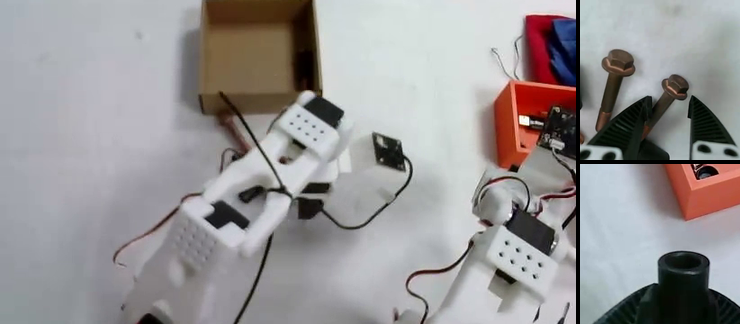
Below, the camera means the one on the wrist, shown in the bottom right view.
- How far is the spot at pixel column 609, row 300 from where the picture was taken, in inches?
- 8.4 in
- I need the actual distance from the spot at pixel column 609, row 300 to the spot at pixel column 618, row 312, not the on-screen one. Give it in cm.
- 9.9 cm
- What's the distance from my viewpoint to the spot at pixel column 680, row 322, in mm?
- 129 mm
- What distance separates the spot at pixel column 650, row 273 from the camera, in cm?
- 21.8 cm
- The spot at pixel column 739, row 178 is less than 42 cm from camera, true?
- yes
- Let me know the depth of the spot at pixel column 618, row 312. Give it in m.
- 0.117 m
